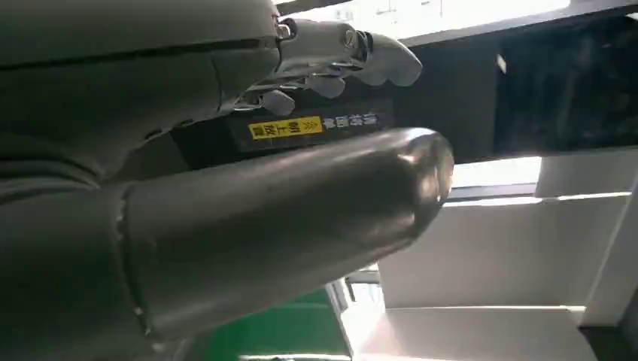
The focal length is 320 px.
The estimated depth of the surface at column 195, row 130 from the camera is 0.36 m.
Along the optical axis, the surface at column 177, row 134 is offset behind the surface at column 353, row 84 by 0.07 m.
Between the surface at column 195, row 130 and the surface at column 353, row 84, the distance is 0.18 m.
